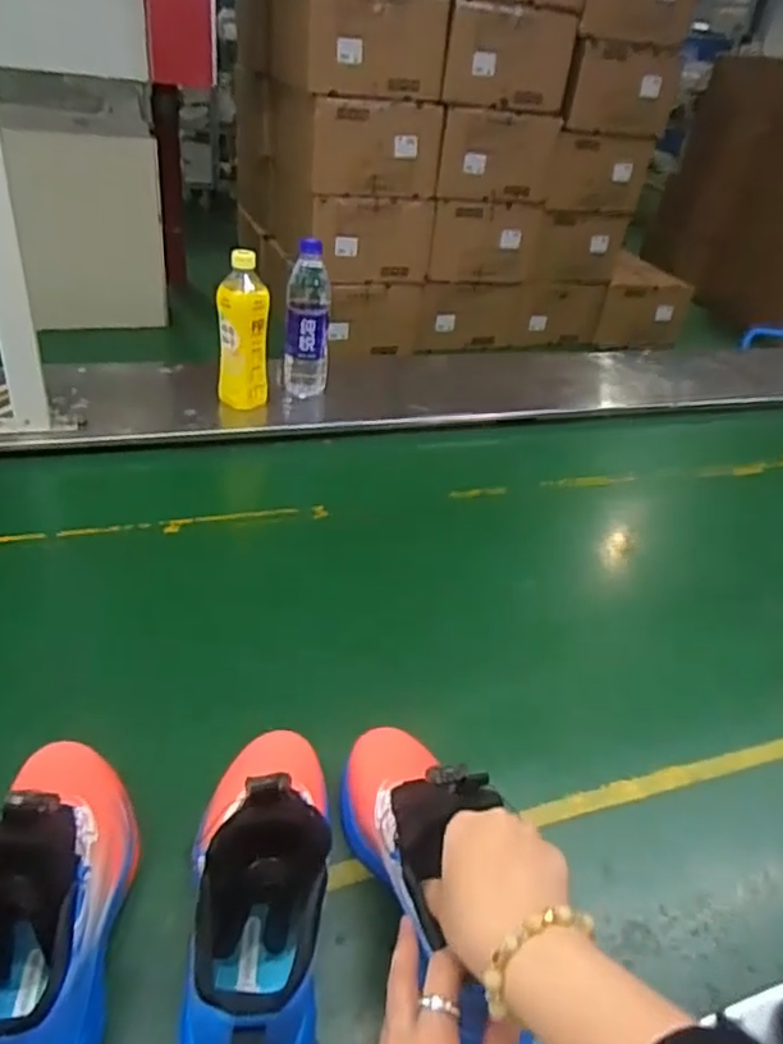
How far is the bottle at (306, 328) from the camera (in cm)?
108.4
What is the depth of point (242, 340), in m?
0.967
